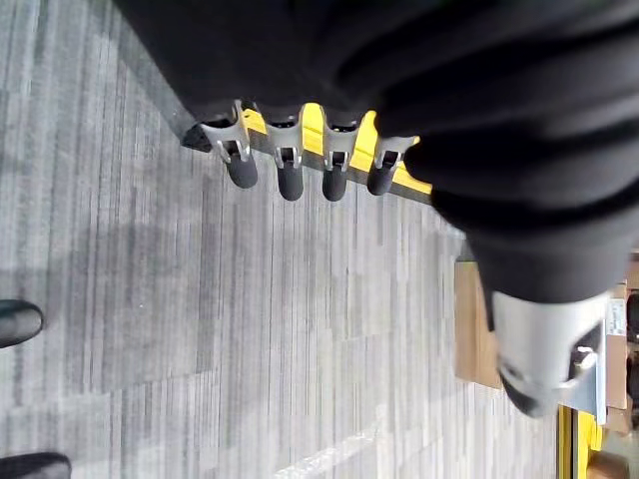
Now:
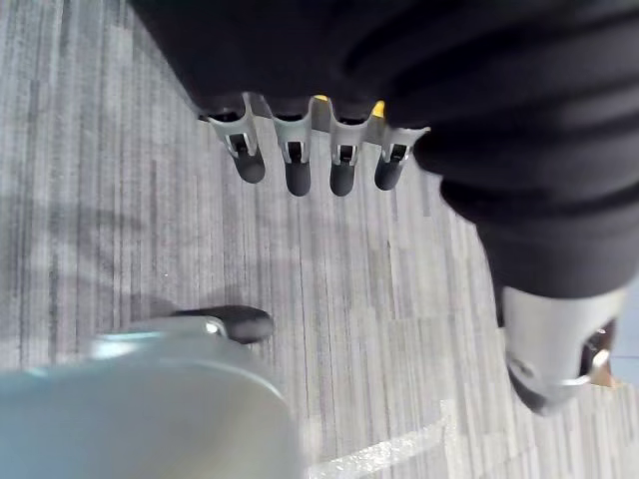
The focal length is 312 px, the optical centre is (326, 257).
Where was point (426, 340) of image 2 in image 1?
[370, 355]
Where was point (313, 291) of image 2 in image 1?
[280, 317]
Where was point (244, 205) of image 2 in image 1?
[222, 234]
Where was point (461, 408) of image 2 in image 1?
[391, 411]
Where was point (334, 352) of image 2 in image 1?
[294, 372]
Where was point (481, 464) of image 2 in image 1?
[402, 456]
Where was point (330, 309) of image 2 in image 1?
[294, 333]
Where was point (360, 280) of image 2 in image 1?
[321, 305]
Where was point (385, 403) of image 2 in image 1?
[333, 413]
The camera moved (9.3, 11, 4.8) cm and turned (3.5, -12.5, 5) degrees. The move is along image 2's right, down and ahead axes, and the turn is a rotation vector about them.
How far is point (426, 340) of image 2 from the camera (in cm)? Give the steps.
In image 1: (370, 355)
Lens distortion: small
Without the rotation = (370, 355) rotated by (-3.5, 12.5, -5) degrees = (455, 375)
Shift in y = 375 - 340 = 35 px
Pixels from centre = 375 - 257 = 118 px
Depth = (focal length × move down - pixels from centre × move ahead) / shift = (312 × 11 - 118 × 4.8) / 35 = (3432 - 566.4) / 35 = 2865.6 / 35 = 81.9 cm
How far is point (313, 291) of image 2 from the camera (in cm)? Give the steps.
In image 1: (280, 317)
Lens distortion: small
Without the rotation = (280, 317) rotated by (-3.5, 12.5, -5) degrees = (354, 337)
Shift in y = 337 - 291 = 46 px
Pixels from centre = 337 - 257 = 80 px
Depth = (focal length × move down - pixels from centre × move ahead) / shift = (312 × 11 - 80 × 4.8) / 46 = (3432 - 384) / 46 = 3048 / 46 = 66.3 cm
